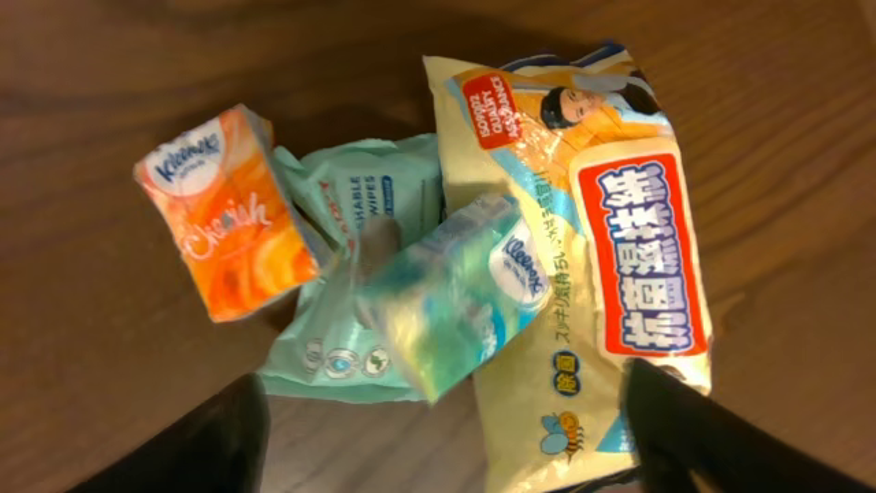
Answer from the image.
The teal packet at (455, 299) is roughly 0.078 meters across.
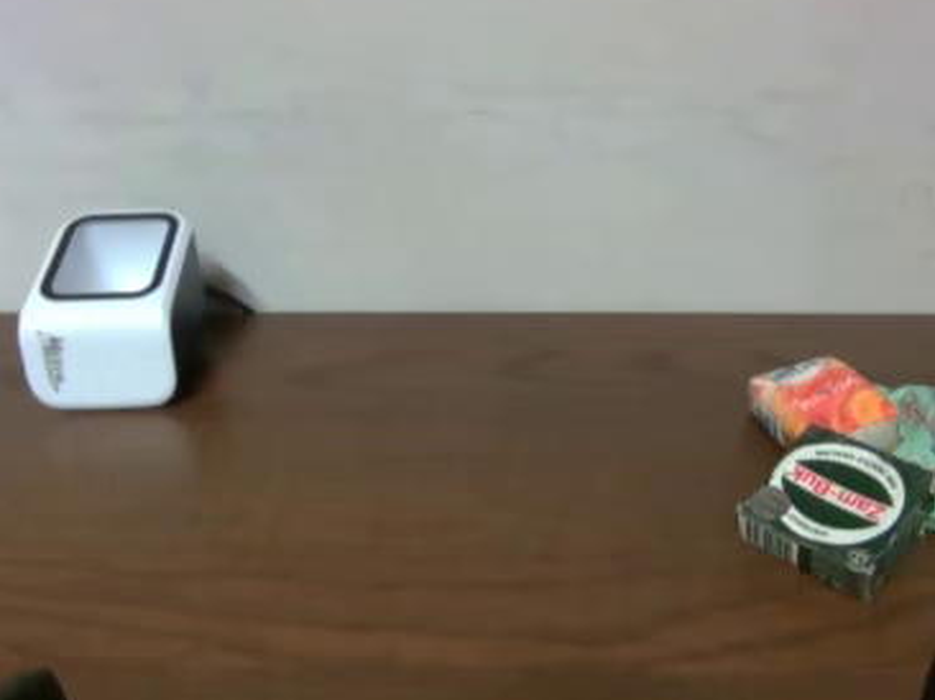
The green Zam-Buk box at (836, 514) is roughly 0.064 meters across.
